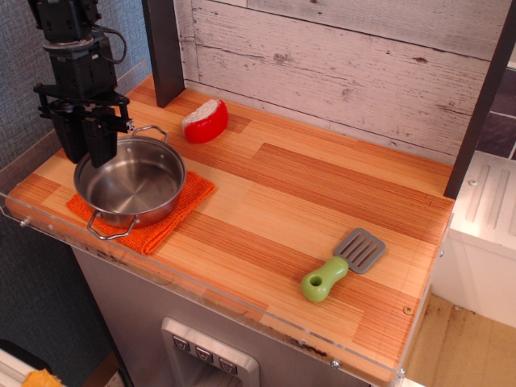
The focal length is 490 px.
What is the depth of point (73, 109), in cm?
44.4
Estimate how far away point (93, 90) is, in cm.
42.3
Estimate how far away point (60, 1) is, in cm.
37.9
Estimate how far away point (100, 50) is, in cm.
42.1
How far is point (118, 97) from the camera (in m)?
0.414
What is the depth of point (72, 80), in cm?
40.8
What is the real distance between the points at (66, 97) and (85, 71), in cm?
2.9
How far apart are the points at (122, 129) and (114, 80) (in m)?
0.056
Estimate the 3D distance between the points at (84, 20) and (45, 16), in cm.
2.9
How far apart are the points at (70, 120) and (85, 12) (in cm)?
9.9
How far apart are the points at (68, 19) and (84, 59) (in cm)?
3.3
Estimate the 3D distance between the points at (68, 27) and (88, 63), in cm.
3.2
